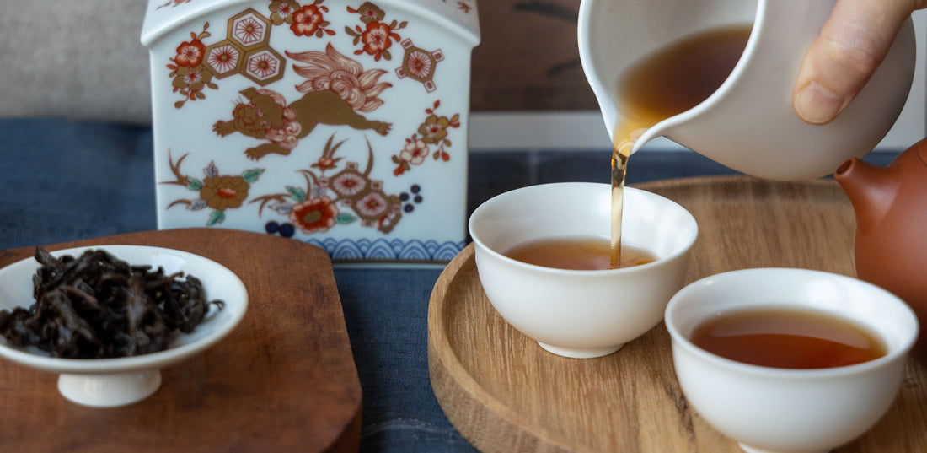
Question: Along the viewing direction, how far away is the white teacup near (581, 293)? No need to be exact.
Answer: 15 in

